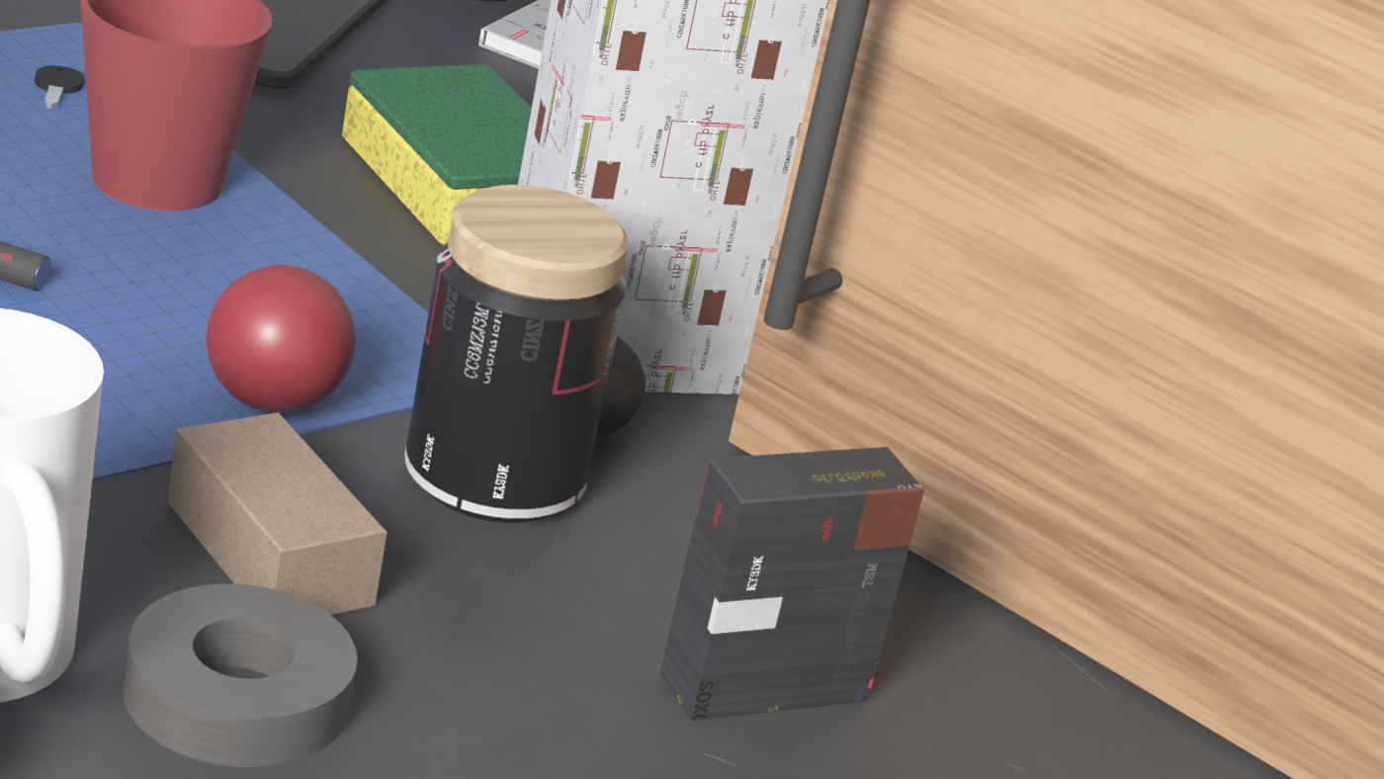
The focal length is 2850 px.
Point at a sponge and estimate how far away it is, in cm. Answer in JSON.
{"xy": [437, 134], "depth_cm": 121.6}
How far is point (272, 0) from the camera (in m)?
1.370
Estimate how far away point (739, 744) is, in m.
0.933
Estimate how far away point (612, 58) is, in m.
1.042
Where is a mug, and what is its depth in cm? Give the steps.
Position in the image: (43, 494)
Endpoints: (51, 321), (51, 681)
Size in pixels = 681 - 321 = 360 px
Physical size ~ 11.2 cm
Depth = focal length * physical size / size in pixels = 2850 * 11.2 / 360 = 88.7 cm
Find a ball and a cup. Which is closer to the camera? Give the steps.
Ball: pixel (281, 339), depth ~ 102.1 cm
Cup: pixel (168, 94), depth ~ 114.2 cm
Comparison: 102.1 < 114.2
Answer: ball
